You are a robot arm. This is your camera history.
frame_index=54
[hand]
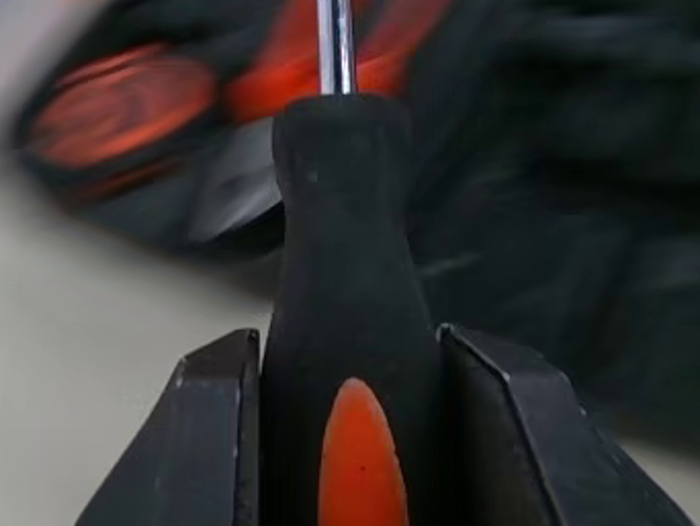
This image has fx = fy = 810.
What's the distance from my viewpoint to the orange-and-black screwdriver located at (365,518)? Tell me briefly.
Depth: 2.9 inches.
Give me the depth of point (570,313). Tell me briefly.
Around 8.2 inches.
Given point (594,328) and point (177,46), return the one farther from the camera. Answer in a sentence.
It's point (177,46).
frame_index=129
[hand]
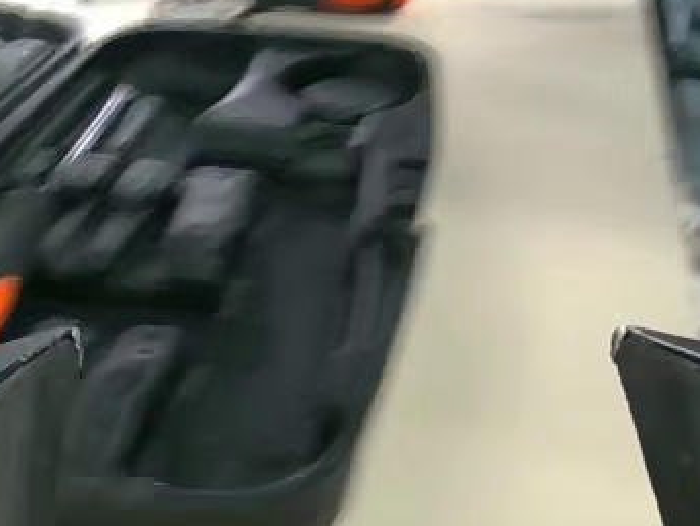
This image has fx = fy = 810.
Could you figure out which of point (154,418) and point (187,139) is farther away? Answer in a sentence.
That's point (187,139).
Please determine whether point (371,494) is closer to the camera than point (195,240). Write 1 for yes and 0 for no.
1
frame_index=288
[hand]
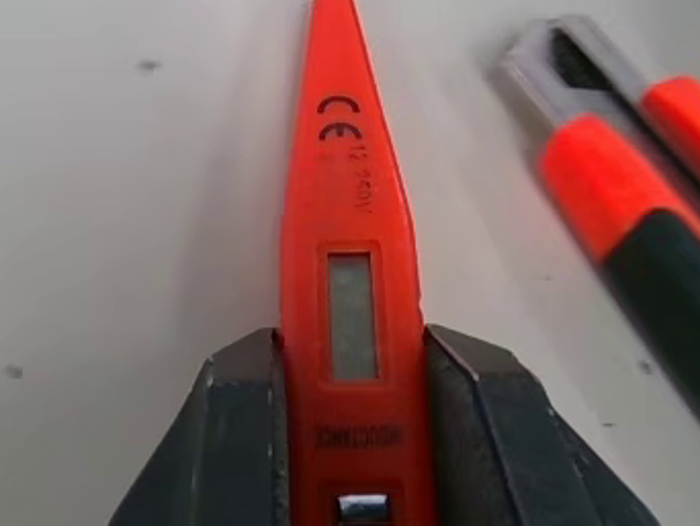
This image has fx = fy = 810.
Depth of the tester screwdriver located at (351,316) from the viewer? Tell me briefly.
3.7 inches or so.
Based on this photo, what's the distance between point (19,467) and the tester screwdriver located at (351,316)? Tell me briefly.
approx 1.7 inches
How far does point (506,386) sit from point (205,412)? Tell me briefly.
Approximately 1.1 inches.
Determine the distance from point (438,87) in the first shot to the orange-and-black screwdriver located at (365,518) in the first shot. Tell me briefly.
About 7.9 inches apart.
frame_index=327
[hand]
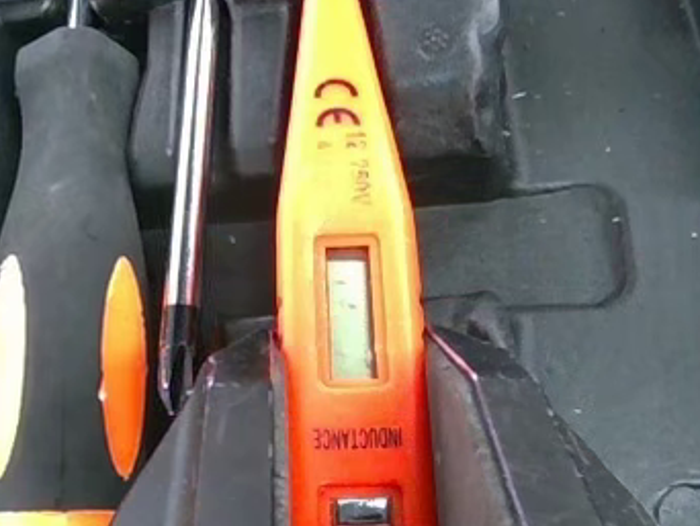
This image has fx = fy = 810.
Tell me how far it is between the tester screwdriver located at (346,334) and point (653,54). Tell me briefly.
Roughly 2.9 inches.
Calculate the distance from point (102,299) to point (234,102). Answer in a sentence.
They're about 1.4 inches apart.
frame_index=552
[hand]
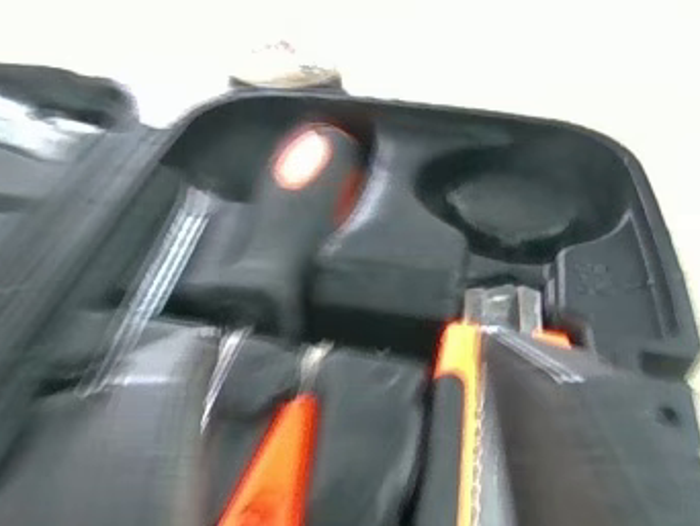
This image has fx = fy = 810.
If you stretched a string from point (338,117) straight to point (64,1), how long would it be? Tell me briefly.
Around 9.2 inches.
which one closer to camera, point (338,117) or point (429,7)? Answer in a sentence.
It's point (338,117).
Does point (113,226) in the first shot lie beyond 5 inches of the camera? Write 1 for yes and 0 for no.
1
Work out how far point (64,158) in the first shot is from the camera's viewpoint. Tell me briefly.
About 10.4 inches.
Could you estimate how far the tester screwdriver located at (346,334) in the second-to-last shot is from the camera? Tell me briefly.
Roughly 3.6 inches from the viewpoint.
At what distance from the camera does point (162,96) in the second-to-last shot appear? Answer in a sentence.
I'd say 4.9 inches.
